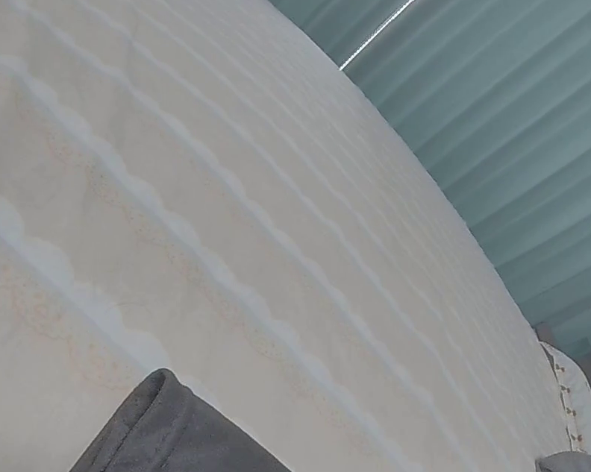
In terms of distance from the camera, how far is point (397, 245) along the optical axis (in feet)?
1.628

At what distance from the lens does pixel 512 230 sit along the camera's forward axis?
1.472 metres

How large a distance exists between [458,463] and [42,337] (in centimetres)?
34.4

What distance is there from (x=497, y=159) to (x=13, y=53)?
1.506 metres

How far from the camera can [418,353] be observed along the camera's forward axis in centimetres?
35.9

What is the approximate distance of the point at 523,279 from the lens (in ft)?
4.988

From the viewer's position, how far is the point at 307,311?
0.842ft

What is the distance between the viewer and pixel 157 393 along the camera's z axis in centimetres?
13.4

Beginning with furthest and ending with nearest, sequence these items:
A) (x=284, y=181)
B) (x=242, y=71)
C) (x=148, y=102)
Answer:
1. (x=242, y=71)
2. (x=284, y=181)
3. (x=148, y=102)

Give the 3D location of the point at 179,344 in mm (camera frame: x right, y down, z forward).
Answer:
(-51, 47, 163)

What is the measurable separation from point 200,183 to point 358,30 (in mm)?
1362

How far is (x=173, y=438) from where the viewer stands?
0.126 m

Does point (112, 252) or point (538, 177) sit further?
point (538, 177)

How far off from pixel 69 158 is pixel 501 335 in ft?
2.684

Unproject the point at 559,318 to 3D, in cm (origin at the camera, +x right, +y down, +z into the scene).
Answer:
(113.0, 27.2, 152.6)

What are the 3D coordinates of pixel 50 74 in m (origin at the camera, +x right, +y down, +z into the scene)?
(-0.145, -0.112, 0.216)

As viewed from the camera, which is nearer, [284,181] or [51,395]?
[51,395]

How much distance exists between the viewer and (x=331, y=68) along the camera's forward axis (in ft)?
3.420

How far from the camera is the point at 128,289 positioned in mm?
161

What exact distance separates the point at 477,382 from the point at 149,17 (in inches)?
22.34

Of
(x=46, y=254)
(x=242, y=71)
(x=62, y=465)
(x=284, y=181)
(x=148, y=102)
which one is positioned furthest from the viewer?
(x=242, y=71)

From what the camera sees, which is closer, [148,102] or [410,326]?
[148,102]

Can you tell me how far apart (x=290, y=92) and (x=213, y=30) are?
13.3cm
